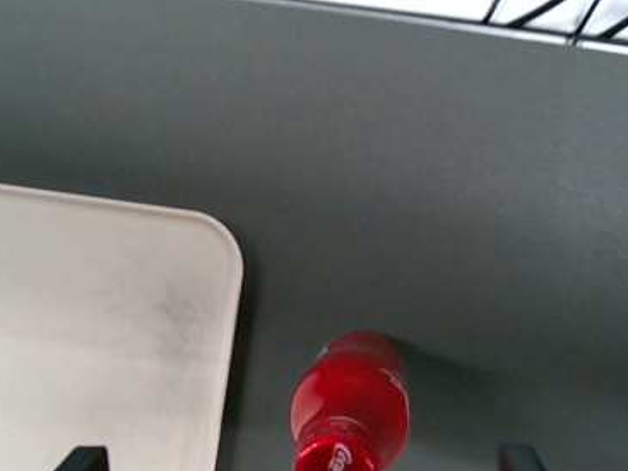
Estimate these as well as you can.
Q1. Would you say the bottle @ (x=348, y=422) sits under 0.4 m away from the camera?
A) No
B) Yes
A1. B)

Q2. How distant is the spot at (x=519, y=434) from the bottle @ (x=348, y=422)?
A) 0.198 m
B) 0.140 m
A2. A)

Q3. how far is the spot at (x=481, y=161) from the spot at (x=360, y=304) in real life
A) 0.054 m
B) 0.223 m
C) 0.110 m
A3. C)

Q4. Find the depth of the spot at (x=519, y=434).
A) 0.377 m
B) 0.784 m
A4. A)

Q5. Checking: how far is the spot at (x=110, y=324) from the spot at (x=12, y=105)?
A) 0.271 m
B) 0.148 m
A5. B)

